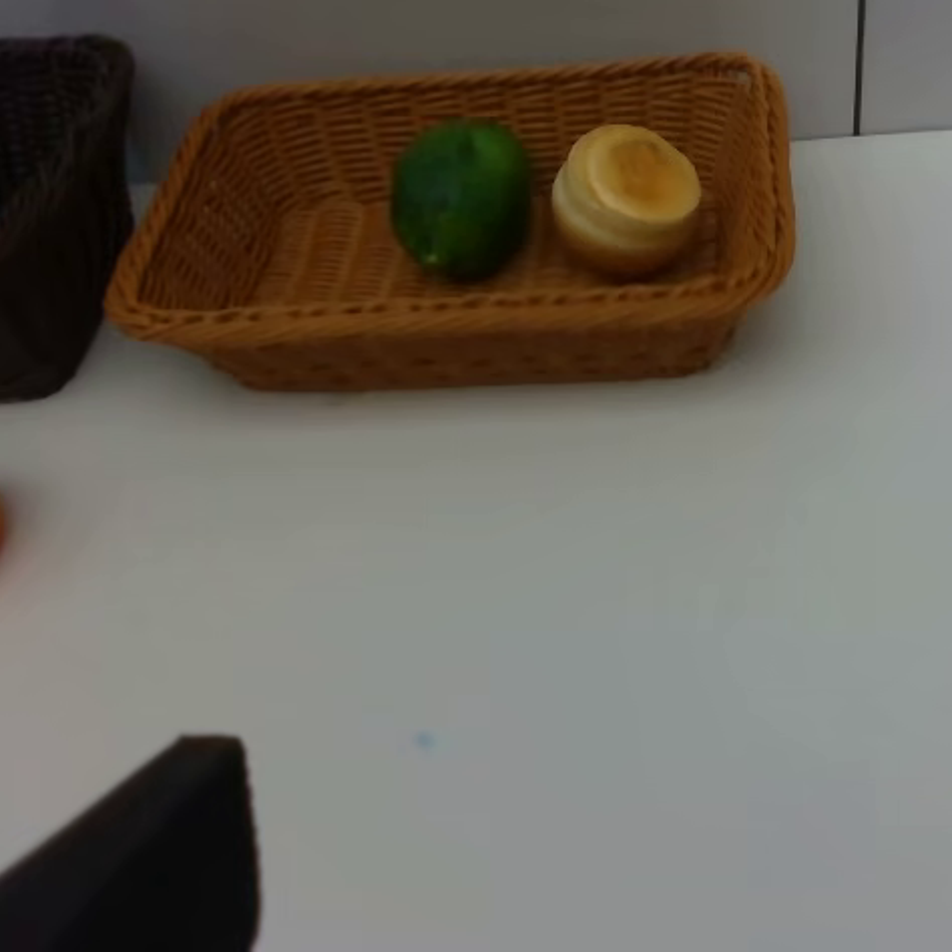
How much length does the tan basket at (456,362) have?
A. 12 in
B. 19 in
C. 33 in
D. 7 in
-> A.
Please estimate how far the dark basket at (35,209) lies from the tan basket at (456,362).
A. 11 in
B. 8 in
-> B.
